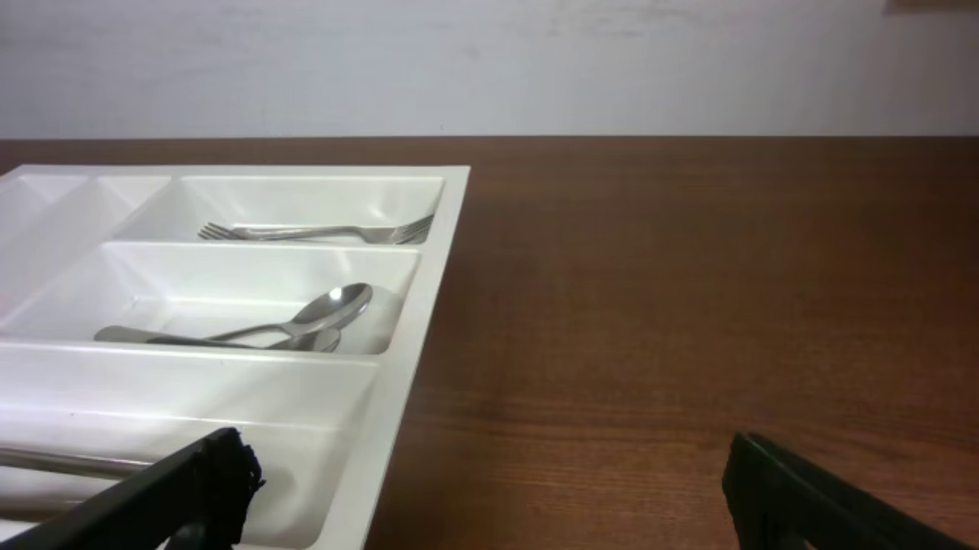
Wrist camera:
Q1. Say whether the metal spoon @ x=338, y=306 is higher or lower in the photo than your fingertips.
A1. higher

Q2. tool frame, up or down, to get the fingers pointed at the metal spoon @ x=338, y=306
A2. down

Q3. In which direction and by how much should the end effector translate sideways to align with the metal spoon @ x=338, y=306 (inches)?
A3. 3.9 inches left

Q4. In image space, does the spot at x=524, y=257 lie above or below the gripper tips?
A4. above

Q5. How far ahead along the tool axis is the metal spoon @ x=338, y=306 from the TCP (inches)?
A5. 8.7 inches

